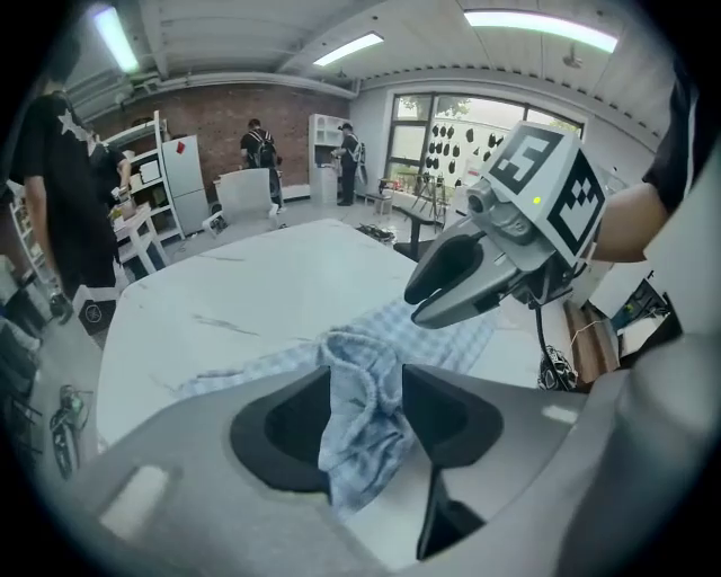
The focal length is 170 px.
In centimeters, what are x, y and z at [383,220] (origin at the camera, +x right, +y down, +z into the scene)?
(34.8, -111.4, 294.2)

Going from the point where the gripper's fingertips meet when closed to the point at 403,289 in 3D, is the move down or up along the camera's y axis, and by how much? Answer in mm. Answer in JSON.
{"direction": "up", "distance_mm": 40}

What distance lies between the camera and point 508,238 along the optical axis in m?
0.106

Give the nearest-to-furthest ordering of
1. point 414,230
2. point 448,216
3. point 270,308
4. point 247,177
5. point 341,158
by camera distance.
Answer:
point 270,308 < point 414,230 < point 247,177 < point 448,216 < point 341,158

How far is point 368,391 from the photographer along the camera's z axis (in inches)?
6.56

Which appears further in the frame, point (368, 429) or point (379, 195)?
point (379, 195)

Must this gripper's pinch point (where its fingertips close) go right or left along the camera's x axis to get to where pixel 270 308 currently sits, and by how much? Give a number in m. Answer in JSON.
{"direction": "left", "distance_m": 0.162}

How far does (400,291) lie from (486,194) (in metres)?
0.233

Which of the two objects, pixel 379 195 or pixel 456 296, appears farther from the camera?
pixel 379 195

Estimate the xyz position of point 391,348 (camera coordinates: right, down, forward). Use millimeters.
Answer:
(37, 91, 222)

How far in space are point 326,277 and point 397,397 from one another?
0.244 m

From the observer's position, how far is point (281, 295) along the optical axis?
28.3 centimetres

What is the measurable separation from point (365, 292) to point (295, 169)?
412.2cm

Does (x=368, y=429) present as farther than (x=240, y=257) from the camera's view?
No

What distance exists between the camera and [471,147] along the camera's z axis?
7.319 feet

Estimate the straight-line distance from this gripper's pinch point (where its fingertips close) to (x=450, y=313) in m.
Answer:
0.073

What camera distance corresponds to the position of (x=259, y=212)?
1.333 meters

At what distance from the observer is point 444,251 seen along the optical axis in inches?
6.67

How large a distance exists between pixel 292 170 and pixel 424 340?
13.815ft

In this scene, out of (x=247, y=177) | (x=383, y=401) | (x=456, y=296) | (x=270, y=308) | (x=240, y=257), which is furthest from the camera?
(x=247, y=177)

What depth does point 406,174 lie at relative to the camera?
3323 mm

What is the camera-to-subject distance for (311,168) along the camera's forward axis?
10.889 feet

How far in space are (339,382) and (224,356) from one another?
160 millimetres

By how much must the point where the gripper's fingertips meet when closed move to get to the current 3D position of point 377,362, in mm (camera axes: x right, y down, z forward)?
(10, 49, 96)

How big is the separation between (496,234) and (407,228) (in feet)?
9.462

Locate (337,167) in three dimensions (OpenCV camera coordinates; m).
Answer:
(-0.597, -2.564, 3.349)

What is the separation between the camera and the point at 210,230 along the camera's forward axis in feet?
3.361
